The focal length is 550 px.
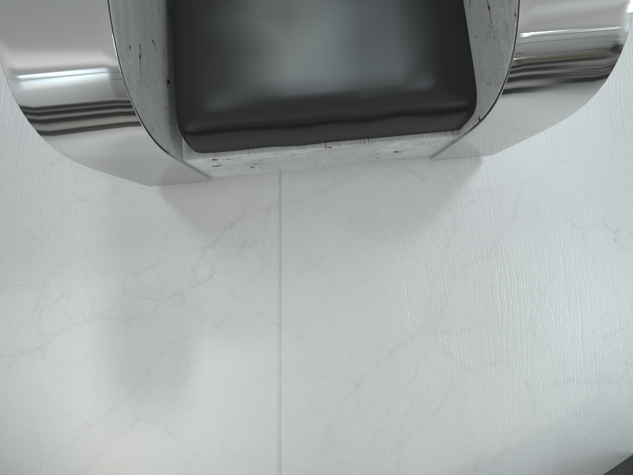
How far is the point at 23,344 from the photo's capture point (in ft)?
4.34

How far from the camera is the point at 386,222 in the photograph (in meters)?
1.33

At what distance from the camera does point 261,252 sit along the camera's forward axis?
1.33 metres

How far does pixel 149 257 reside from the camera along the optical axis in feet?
4.36

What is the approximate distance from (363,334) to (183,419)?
0.48m

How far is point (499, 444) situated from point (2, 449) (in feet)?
3.91

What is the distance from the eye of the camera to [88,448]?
132cm

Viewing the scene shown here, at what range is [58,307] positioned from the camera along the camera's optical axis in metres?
1.33

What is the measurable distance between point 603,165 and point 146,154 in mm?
1073

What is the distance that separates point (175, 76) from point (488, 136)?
0.57 meters

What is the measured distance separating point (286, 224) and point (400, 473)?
0.66m

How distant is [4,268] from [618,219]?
4.91ft

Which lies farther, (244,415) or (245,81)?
(244,415)

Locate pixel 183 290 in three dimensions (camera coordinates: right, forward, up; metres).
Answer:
(-0.32, 1.33, -0.17)

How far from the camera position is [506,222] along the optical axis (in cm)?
133

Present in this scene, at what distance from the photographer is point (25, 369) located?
132 cm

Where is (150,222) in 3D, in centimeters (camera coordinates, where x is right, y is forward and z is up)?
(-40, 133, 0)

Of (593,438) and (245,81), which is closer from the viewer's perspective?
(245,81)

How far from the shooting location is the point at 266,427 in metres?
1.32

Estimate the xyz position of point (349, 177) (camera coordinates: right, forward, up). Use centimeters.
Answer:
(8, 134, 11)
